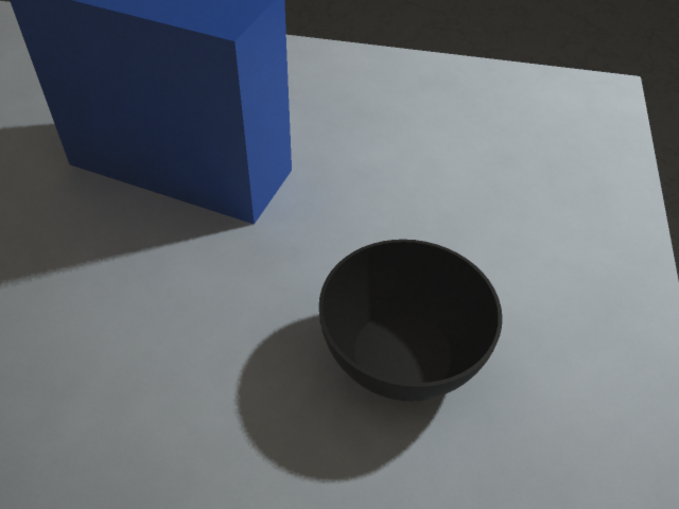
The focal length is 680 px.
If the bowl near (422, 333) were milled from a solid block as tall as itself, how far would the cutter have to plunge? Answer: ~3.8 cm.
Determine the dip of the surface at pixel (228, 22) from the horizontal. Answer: ~0 degrees.
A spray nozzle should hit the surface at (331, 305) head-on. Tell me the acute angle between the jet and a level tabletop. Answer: ~17 degrees.
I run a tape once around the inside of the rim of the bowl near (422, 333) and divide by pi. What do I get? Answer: ~8.2 cm.
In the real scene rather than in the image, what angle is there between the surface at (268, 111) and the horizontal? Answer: ~90 degrees.
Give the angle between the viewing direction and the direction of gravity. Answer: ~41 degrees.
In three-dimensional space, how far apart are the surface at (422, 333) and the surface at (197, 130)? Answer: ~16.2 cm.
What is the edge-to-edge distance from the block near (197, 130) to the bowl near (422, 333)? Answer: ~8.0 cm.
